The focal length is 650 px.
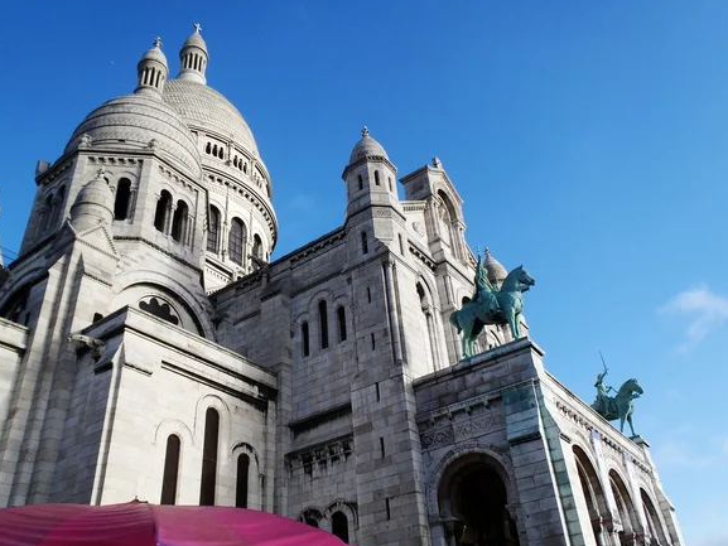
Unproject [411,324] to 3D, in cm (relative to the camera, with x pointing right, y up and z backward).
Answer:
(187, -201, -2519)

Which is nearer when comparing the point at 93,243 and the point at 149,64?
the point at 93,243

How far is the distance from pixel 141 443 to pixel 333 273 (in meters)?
10.9

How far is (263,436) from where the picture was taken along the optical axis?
2494 centimetres

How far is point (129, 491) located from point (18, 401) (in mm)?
5187

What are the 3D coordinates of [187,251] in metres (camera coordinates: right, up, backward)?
(-8.62, 1.05, -31.57)

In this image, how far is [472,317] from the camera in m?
23.6

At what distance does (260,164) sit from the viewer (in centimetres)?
5195

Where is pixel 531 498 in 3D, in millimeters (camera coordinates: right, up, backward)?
(4793, -6450, -18495)

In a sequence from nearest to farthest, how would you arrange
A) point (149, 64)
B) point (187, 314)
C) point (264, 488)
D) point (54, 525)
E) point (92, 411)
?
point (54, 525), point (92, 411), point (264, 488), point (187, 314), point (149, 64)

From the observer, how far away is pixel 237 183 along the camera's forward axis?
46267mm

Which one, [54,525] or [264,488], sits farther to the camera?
[264,488]

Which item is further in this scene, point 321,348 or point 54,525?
point 321,348

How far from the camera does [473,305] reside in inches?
932

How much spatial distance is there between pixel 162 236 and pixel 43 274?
7.26 m

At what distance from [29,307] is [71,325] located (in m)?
2.31

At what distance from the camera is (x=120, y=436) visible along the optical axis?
63.0 ft

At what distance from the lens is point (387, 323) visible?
79.8ft

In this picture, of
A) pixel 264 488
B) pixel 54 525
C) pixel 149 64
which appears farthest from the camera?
pixel 149 64

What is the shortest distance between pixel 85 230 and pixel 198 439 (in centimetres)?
967

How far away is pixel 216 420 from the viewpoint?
23.5 metres

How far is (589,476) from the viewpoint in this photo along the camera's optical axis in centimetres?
2212

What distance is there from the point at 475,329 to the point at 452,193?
1201 cm
